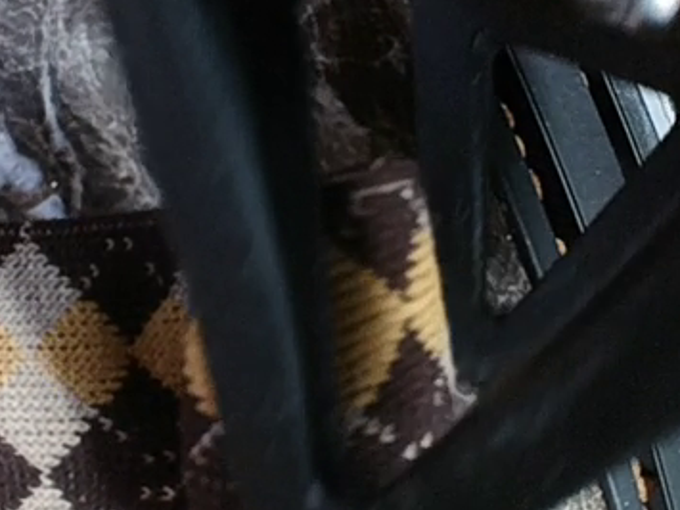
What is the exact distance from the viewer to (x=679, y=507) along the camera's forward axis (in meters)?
0.146

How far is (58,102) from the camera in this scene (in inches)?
3.77

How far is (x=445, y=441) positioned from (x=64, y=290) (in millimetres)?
58

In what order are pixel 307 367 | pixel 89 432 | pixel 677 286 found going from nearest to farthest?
pixel 677 286, pixel 307 367, pixel 89 432

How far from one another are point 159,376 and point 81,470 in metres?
0.018

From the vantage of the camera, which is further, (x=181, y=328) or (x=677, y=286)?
(x=181, y=328)

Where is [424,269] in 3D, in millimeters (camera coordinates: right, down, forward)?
(9, 2, 73)

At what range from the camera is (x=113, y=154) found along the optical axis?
9.9 cm

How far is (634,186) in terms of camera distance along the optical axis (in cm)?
9.5

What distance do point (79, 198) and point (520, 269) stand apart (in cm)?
8.6

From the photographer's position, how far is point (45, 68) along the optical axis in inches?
3.75

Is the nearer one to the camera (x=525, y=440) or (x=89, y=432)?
(x=525, y=440)

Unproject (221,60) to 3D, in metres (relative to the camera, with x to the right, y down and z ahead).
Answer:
(-0.009, -0.014, 0.047)

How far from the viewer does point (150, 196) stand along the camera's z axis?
101mm

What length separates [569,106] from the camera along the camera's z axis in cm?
14.4

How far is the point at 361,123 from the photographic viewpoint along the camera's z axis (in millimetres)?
119

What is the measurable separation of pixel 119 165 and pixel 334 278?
0.163 feet

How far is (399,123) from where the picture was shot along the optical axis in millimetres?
123

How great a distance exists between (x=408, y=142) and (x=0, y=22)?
7.7 cm

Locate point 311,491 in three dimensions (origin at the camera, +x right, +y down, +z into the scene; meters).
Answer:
(-0.003, 0.024, 0.063)

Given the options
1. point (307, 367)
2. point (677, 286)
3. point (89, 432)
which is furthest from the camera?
point (89, 432)

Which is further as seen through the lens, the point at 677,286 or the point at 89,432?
the point at 89,432
